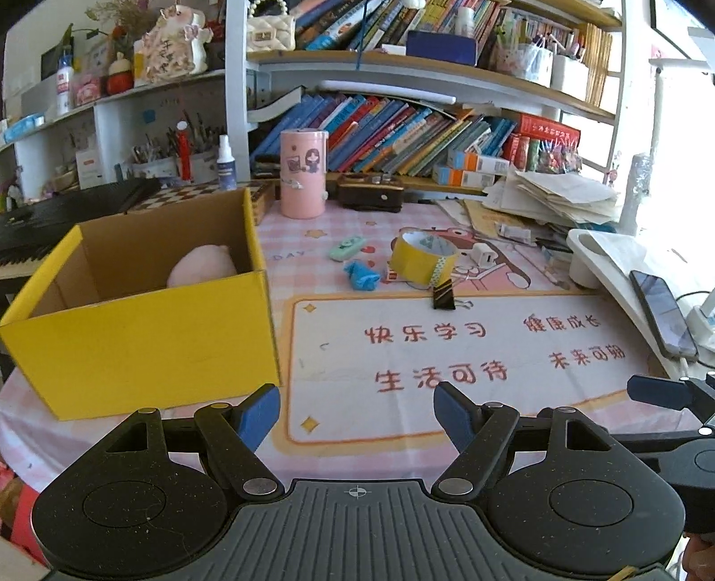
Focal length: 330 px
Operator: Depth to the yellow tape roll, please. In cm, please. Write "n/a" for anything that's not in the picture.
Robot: 39.2
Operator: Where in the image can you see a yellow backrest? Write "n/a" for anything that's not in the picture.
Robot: n/a
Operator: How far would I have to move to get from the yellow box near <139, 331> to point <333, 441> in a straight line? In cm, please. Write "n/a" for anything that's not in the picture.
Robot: 16.4
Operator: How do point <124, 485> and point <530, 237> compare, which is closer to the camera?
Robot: point <124, 485>
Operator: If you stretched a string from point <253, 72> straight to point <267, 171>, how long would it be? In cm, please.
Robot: 33.9
